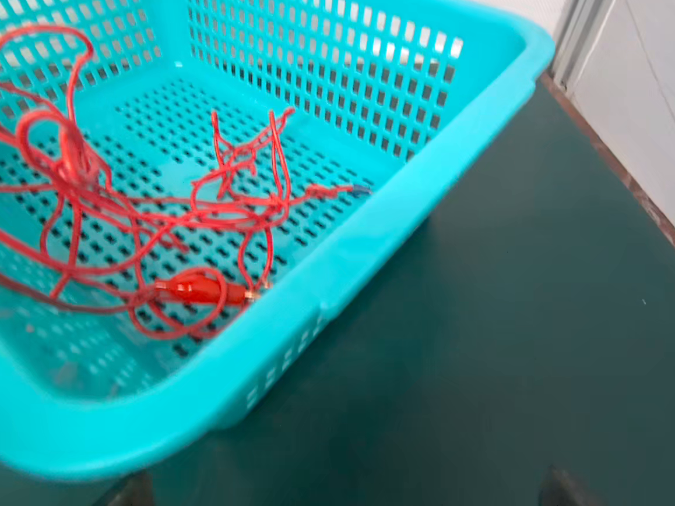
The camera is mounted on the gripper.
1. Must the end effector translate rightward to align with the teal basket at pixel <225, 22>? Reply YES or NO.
NO
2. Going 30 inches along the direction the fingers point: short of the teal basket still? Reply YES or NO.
NO
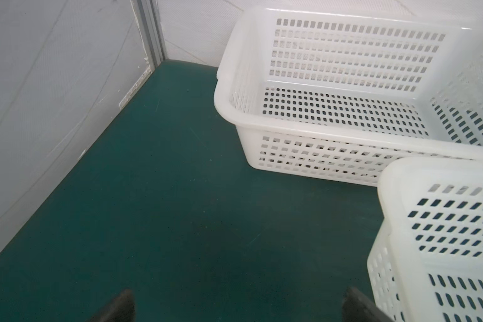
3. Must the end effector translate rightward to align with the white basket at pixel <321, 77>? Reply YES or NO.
YES
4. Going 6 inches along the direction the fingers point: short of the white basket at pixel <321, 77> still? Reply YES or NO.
YES
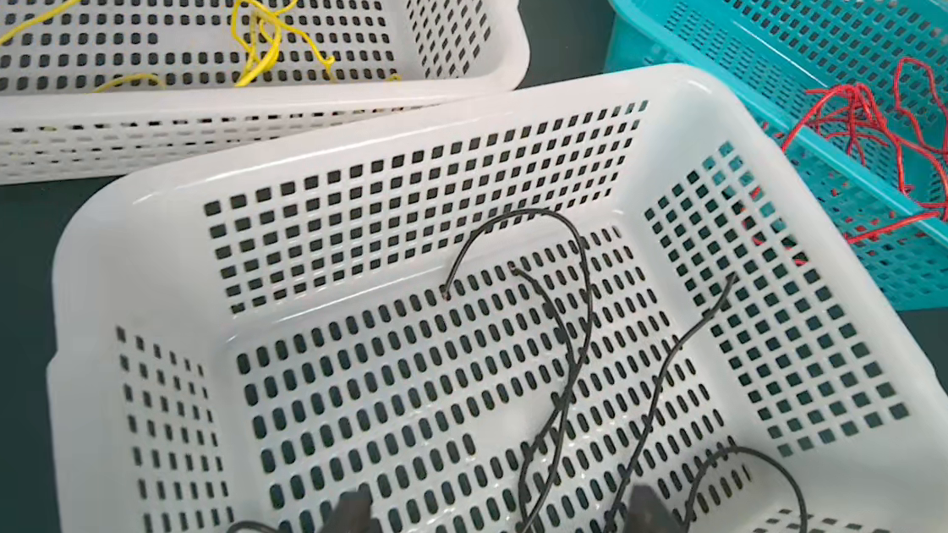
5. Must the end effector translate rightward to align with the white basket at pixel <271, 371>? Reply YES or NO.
NO
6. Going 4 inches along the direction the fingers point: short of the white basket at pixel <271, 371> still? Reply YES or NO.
YES
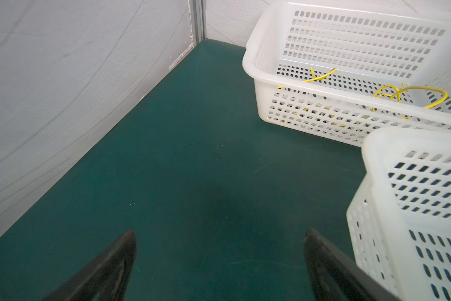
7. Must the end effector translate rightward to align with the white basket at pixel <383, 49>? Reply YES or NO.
YES
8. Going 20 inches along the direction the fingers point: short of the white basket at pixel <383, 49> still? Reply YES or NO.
NO
